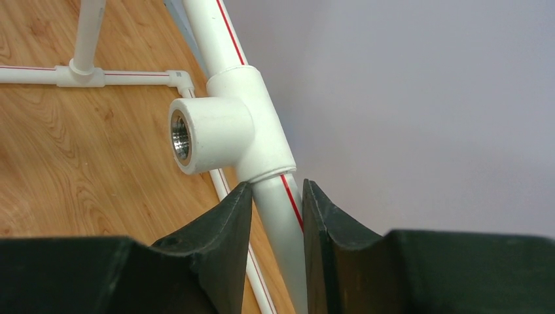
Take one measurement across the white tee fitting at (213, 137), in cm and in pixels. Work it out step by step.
True size ≈ 5.6 cm
Edges: (173, 153), (276, 114)
Size in pixels = √((276 − 173)² + (153 − 114)²) = 110 px
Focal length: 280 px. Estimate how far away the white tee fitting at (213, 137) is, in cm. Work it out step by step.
Distance from the camera = focal length × true size / size in pixels = 280 × 5.6 / 110 = 14.3 cm
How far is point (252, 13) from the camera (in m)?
0.57
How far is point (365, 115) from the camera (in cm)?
48.7
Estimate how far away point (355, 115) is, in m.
0.50
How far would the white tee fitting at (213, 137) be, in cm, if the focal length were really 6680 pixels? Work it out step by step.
Distance from the camera = focal length × true size / size in pixels = 6680 × 5.6 / 110 = 340.1 cm
